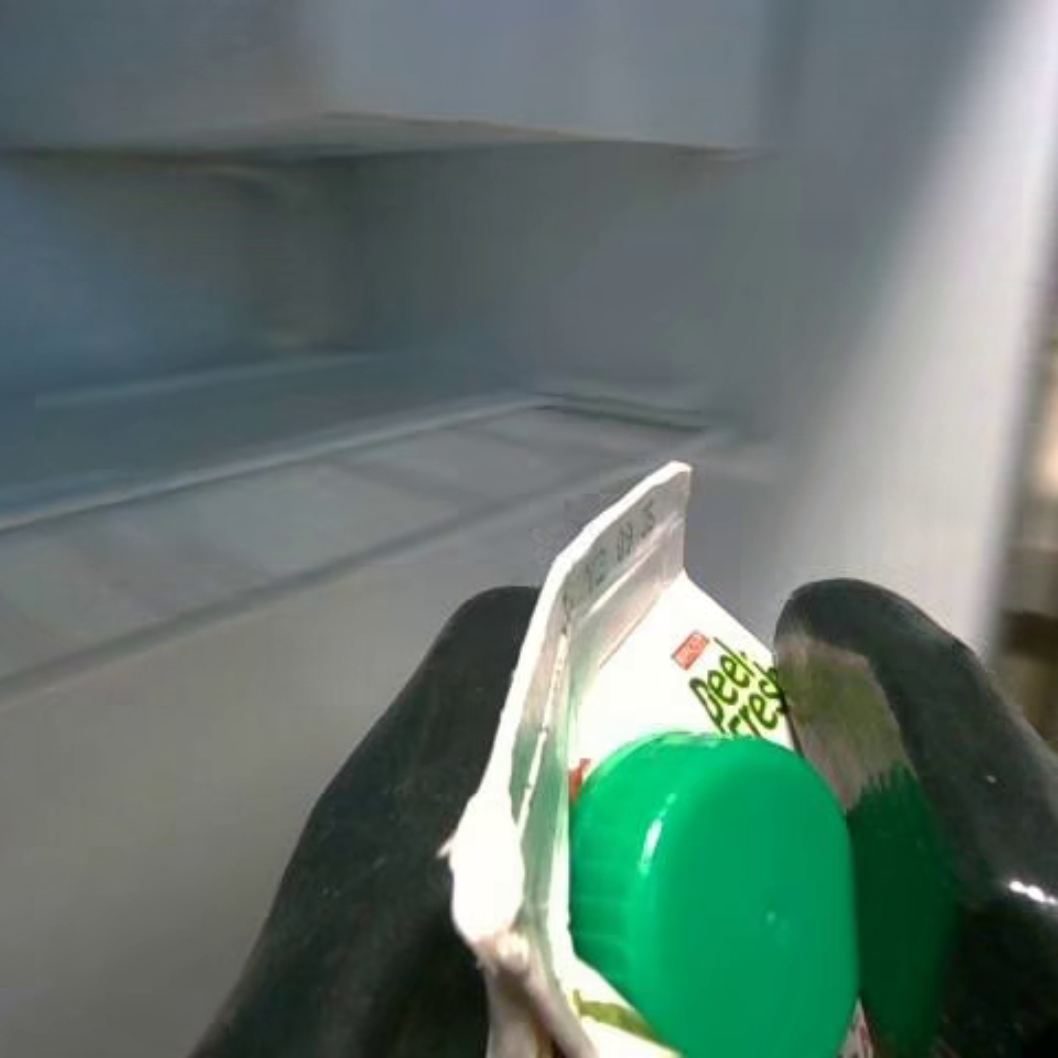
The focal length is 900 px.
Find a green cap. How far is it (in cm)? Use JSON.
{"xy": [710, 843], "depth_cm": 6.7}
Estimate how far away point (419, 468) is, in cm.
31.1
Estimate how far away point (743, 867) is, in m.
0.068
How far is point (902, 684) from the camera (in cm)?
7.2
